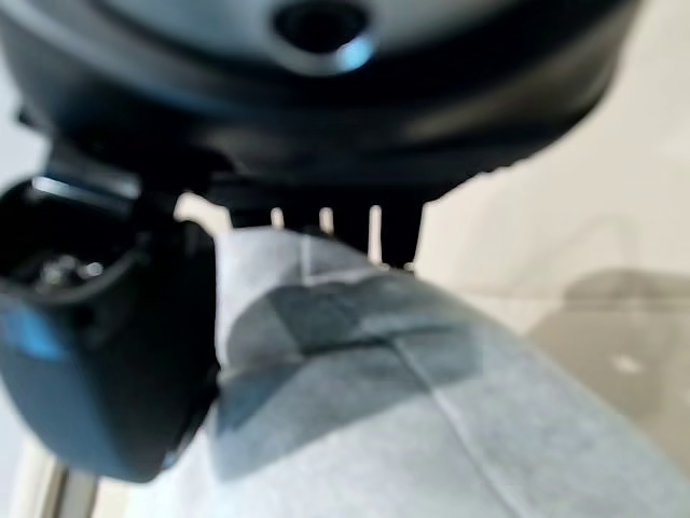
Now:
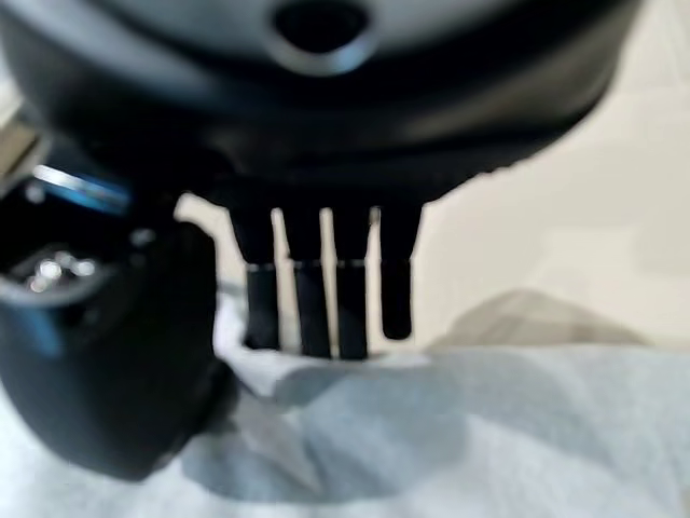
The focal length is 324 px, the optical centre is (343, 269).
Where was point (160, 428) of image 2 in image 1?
on the gripper
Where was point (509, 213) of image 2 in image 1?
[449, 207]
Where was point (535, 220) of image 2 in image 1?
[460, 216]
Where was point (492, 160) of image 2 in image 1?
on the gripper
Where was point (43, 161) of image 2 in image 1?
on the gripper
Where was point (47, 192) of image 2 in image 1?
moved
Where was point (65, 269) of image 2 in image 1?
on the gripper
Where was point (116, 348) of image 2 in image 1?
on the gripper
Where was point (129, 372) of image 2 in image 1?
on the gripper
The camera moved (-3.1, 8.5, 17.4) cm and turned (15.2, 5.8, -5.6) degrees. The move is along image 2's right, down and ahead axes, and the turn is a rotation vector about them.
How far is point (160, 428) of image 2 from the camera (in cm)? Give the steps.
Same point in image 1: it moves with the camera, so can't triangulate
Estimated depth ~ 7.1 cm
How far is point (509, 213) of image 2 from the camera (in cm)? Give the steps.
Same point in image 1: (449, 207)
Lens distortion: small
With the camera's turn undone = (449, 207) rotated by (-15.2, -5.8, 5.6) degrees = (414, 303)
Shift in x = 414 - 509 = -95 px
Pixels from centre = 414 - 343 = 71 px
Depth = (focal length * move right - pixels from centre * move ahead) / shift = (324 * (-3.1) - 71 * 17.4) / (-95) = (-1004.4 - 1235.4) / (-95) = -2239.8 / (-95) = 23.6 cm
